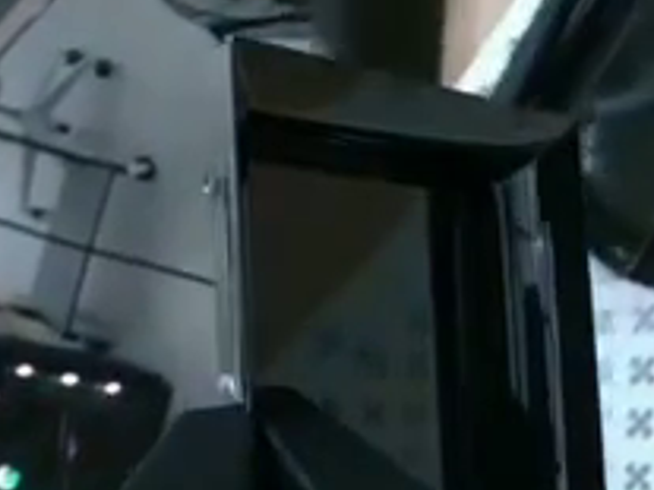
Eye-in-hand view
* **the spot at <124, 320> or the square plate at <418, 349> farther away:** spot at <124, 320>
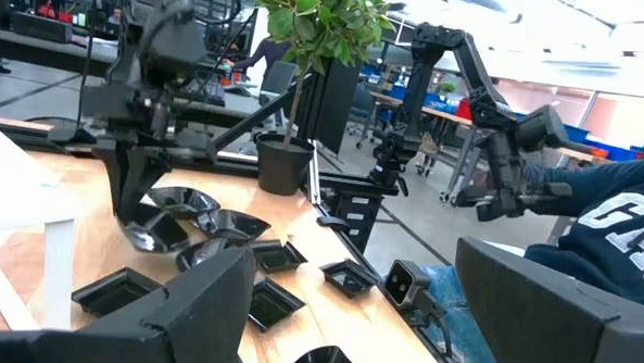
* **the spot at <254, 174> or the spot at <464, 270> farther away:** spot at <254, 174>
